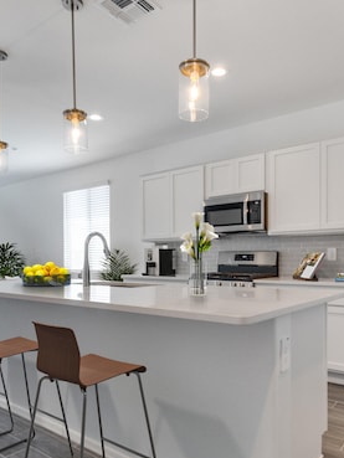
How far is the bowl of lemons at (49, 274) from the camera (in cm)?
262.4
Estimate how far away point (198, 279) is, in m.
2.031
